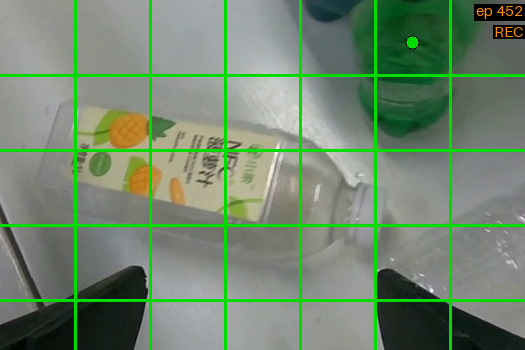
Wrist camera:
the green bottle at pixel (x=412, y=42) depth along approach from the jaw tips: 108 millimetres
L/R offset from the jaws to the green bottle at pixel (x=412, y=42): Right 68 millimetres
